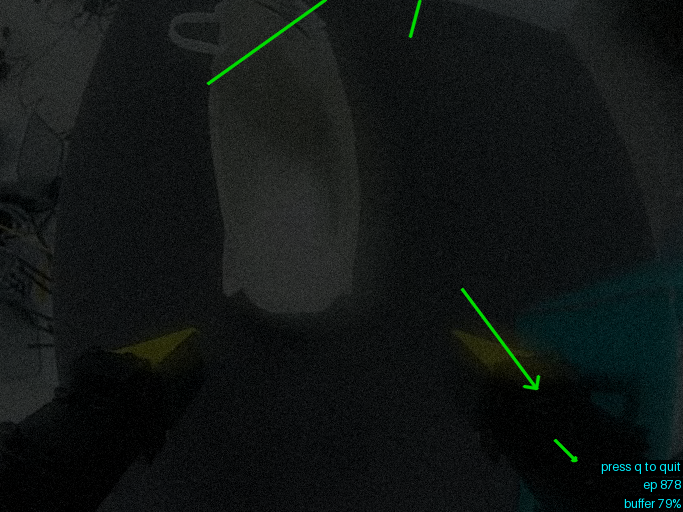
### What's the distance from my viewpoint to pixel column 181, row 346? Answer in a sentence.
In camera coordinates, pixel column 181, row 346 has a depth of 9 centimeters.

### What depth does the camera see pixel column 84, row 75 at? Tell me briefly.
The depth of pixel column 84, row 75 is 98 centimeters.

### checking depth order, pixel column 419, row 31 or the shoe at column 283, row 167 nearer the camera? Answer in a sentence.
In the comparison between pixel column 419, row 31 and the shoe at column 283, row 167, the closer to the camera is the shoe at column 283, row 167.

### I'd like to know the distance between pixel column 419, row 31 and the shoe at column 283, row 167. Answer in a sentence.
A string stretched from pixel column 419, row 31 to the shoe at column 283, row 167 would measure 26 centimeters.

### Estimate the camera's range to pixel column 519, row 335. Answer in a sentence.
Looking through the camera, pixel column 519, row 335 is about 27 centimeters away.

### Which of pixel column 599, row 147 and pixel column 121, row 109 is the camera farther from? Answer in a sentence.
Measured from the camera, the farther of pixel column 599, row 147 and pixel column 121, row 109 is pixel column 599, row 147.

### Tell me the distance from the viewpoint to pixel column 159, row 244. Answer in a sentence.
The camera sees pixel column 159, row 244 at a depth of 23 centimeters.

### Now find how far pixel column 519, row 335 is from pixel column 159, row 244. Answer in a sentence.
Pixel column 159, row 244 and pixel column 519, row 335 are 31 centimeters apart.

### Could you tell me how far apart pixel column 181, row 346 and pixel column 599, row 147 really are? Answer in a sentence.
The direct distance between pixel column 181, row 346 and pixel column 599, row 147 works out to 50 centimeters.

